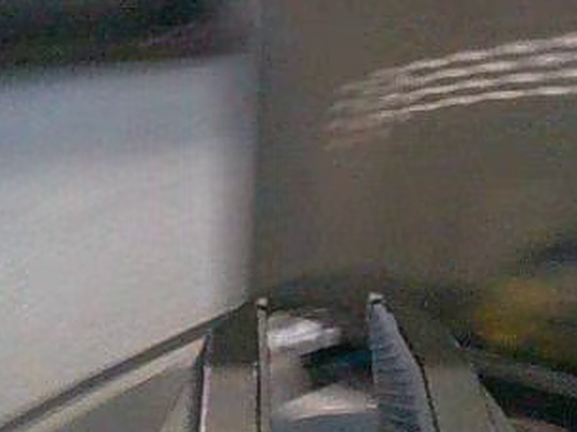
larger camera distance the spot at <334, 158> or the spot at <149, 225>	The spot at <149, 225>.
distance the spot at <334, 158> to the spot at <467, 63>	80 millimetres.
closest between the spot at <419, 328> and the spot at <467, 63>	The spot at <419, 328>.
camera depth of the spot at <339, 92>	385 millimetres.
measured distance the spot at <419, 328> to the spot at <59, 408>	333 millimetres.
